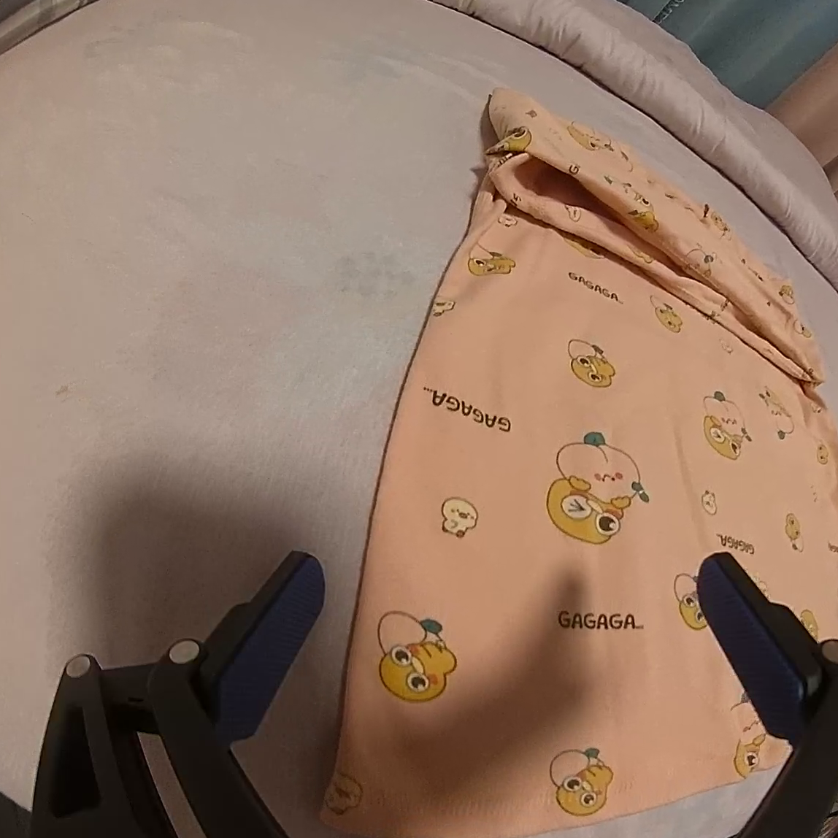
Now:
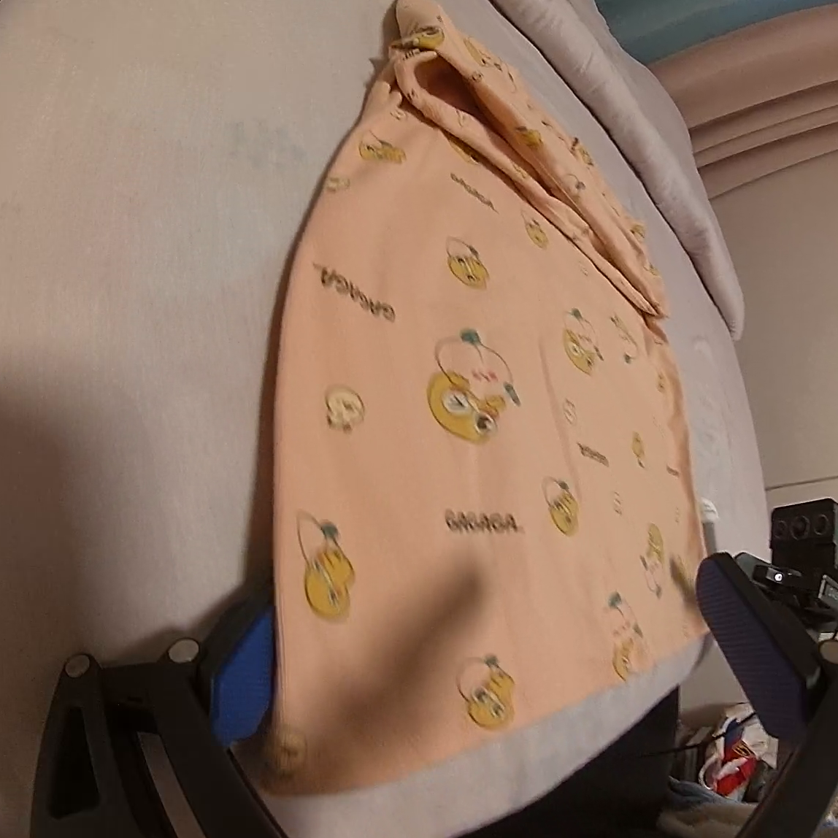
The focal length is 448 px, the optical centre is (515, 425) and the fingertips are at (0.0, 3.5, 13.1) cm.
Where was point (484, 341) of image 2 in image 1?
[609, 442]
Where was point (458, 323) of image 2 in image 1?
[581, 425]
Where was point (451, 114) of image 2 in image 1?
[560, 211]
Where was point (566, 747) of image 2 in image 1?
out of view
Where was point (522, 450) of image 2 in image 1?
[650, 548]
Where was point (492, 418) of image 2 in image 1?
[617, 519]
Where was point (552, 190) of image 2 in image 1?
[682, 269]
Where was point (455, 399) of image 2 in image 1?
[576, 503]
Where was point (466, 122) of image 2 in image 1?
[578, 215]
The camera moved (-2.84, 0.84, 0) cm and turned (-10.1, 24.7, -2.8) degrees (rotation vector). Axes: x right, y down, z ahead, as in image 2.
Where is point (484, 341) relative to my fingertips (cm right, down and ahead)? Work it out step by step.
Match in image 1: (609, 442)
Lens distortion: small
With the camera's turn undone = (609, 442) rotated by (10.1, -24.7, 2.8) degrees = (413, 361)
Disparity in x = 413 - 484 = -71 px
Pixels from centre = 413 - 515 = -102 px
Depth = (focal length * move right - pixels from centre * move ahead) / disparity = (448 * (-2.84) - (-102) * 0) / (-71) = (-1272.32 - 0) / (-71) = -1272.32 / (-71) = 17.9 cm
Right of the camera = (x - centre x) * depth / focal length = (484 - 515) * 17.9 / 448 = -1.2 cm
Down from the camera = (y - centre y) * depth / focal length = (341 - 425) * 17.9 / 448 = -3.4 cm
From the fingertips = (right, down, depth) - fingertips = (-1.2, -3.4, 17.9) - (0.0, 3.5, 13.1) = (-1.2, -6.9, 4.8) cm
Between the fingers? no
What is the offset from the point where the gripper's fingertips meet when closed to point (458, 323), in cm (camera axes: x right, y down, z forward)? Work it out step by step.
Match in image 1: (581, 425)
Lens distortion: small
With the camera's turn undone = (581, 425) rotated by (10.1, -24.7, 2.8) degrees = (385, 341)
Disparity in x = 385 - 458 = -73 px
Pixels from centre = 385 - 515 = -130 px
Depth = (focal length * move right - pixels from centre * move ahead) / disparity = (448 * (-2.84) - (-130) * 0) / (-73) = (-1272.32 - 0) / (-73) = -1272.32 / (-73) = 17.4 cm
Right of the camera ≈ -2.3 cm
Down from the camera ≈ -4.1 cm
From the fingertips = (right, down, depth) - fingertips = (-2.3, -4.1, 17.4) - (0.0, 3.5, 13.1) = (-2.3, -7.6, 4.3) cm
Between the fingers? no
